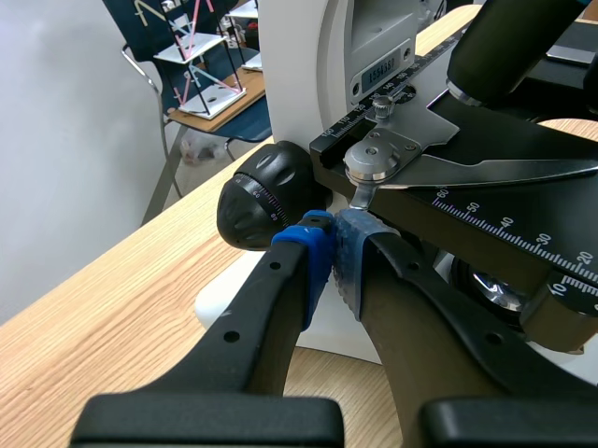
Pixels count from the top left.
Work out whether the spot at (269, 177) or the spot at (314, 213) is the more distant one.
The spot at (269, 177)
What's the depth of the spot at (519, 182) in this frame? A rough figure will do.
110 mm
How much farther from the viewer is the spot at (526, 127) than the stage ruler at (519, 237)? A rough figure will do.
25 mm
